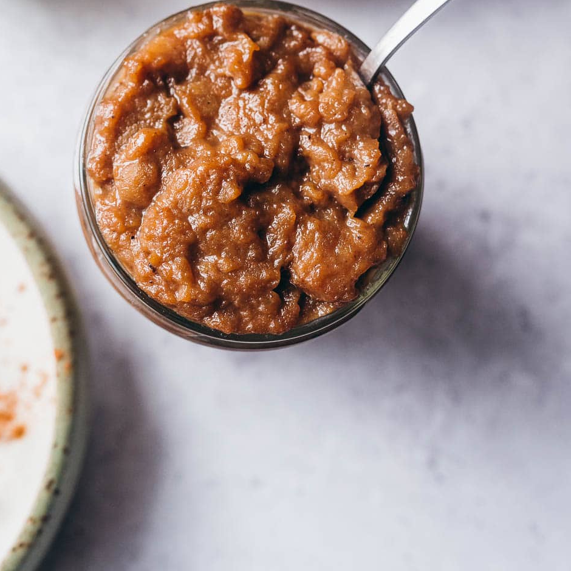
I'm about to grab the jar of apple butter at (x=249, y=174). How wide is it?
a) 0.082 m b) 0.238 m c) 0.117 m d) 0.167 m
a
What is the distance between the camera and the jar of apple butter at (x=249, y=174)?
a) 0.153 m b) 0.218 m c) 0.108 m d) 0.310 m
d
